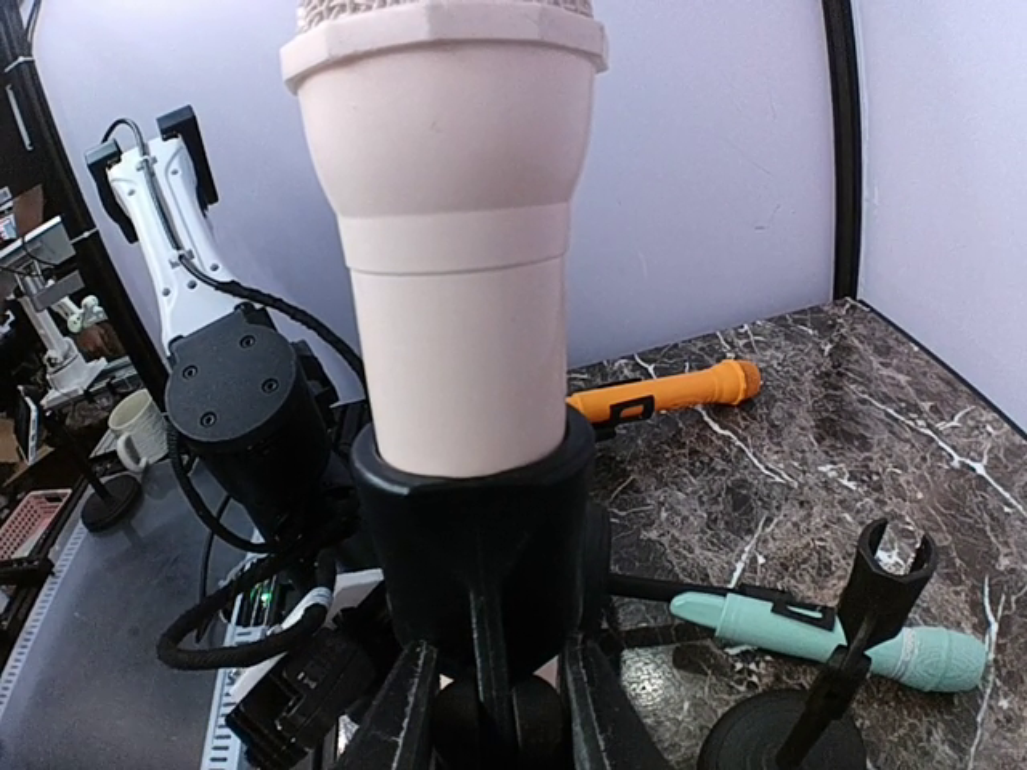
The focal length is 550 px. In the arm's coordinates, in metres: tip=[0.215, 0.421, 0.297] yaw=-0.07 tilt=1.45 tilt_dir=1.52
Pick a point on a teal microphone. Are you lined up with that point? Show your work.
Teal microphone: pixel (925, 658)
Going straight down, the gripper lands at: (500, 664)
Error right in the picture ≈ 0.230 m
Error up in the picture ≈ 0.064 m
Picture right, in the arm's axes = (cos(yaw), sin(yaw)) = (cos(-0.07), sin(-0.07)) = (0.998, -0.070)
Picture up, in the arm's axes = (-sin(yaw), cos(yaw)) = (0.070, 0.998)
Move = error right * picture right + error up * picture up = 0.230 * (0.998, -0.070) + 0.064 * (0.070, 0.998) = (0.234, 0.048) m
Target = tip + move = (0.215, 0.421) + (0.234, 0.048) = (0.449, 0.469) m
Length of the move = sqrt(0.234^2 + 0.048^2) = 0.239 m
Lined up (within 0.02 m)? 0.239 >= 0.02, so no
